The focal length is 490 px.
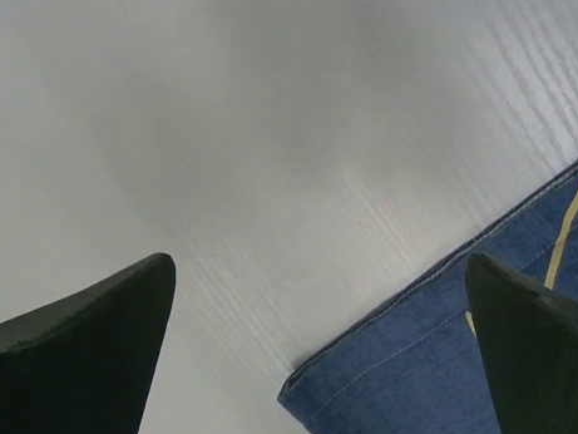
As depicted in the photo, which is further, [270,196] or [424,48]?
[270,196]

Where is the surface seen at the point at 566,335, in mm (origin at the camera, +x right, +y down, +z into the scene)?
(50, 21, 85)

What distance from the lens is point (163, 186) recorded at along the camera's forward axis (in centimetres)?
25.9

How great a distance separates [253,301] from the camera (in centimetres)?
26.9

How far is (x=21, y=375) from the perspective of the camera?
0.079 m

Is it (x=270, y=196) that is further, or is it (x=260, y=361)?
(x=260, y=361)

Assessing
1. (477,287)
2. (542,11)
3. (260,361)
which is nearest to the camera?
(477,287)

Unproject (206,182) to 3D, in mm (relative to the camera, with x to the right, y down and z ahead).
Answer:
(-41, -18, 252)

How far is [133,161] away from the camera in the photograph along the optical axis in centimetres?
25.9

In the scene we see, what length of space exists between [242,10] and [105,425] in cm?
18.0

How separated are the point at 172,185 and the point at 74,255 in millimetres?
79

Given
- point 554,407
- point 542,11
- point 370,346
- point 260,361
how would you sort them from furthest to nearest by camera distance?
1. point 260,361
2. point 370,346
3. point 542,11
4. point 554,407

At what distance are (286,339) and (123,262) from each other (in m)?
0.100

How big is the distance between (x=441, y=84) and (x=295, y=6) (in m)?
0.074

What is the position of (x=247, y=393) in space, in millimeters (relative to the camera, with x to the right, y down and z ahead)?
(-23, 101, 289)

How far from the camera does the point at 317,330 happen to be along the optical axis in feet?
0.866

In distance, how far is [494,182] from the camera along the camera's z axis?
21.6cm

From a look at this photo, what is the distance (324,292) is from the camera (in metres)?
0.256

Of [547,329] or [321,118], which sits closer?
[547,329]

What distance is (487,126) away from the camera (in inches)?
8.25

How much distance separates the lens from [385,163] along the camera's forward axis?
0.226 metres

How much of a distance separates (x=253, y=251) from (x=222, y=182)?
0.129 ft

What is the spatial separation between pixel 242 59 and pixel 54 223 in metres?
0.145
